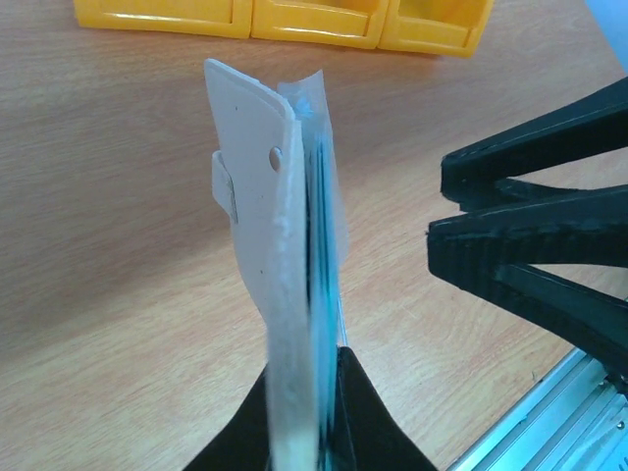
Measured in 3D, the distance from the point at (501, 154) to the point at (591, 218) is 4 cm.
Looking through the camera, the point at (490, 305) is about 36 cm away.
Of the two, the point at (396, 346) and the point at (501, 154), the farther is the point at (396, 346).
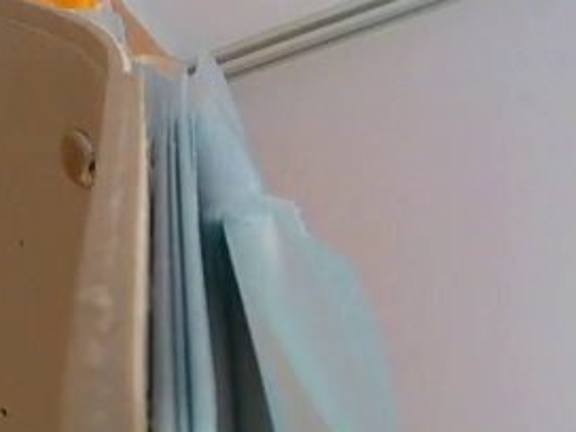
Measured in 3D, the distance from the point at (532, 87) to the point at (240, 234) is 82 cm.
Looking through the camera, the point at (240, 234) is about 10 cm away.
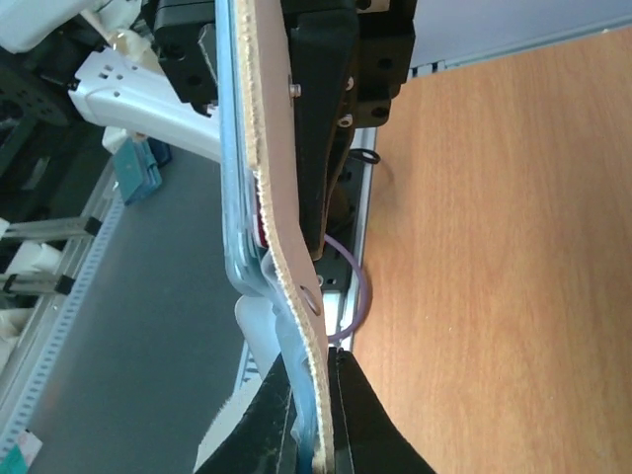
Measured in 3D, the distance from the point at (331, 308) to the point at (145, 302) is 29 cm.
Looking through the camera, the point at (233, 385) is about 43 cm away.
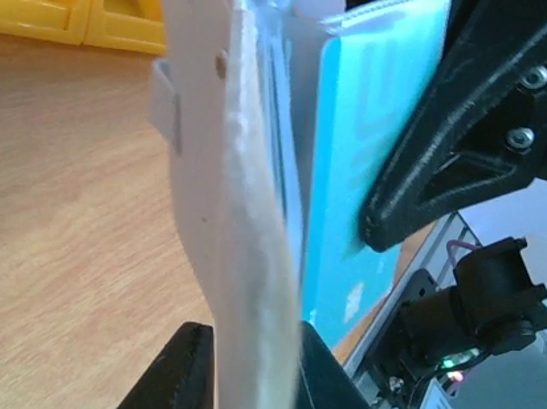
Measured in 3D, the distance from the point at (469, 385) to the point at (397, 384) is 15 cm.
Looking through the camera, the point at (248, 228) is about 8 cm away.
